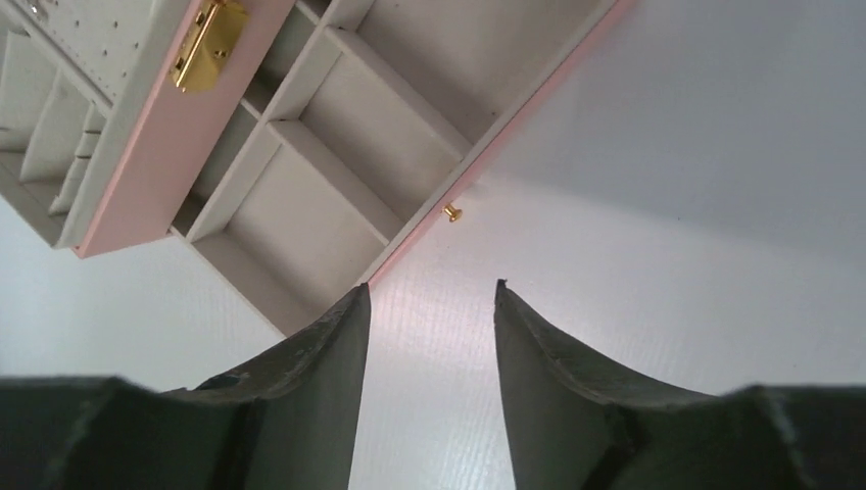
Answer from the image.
If the camera pans right, does the gold clasp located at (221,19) leave the frame later or earlier than whatever is at the centre right now?
=> earlier
Should a rope on the gold clasp be pulled leftwards to centre it in the frame?
=> no
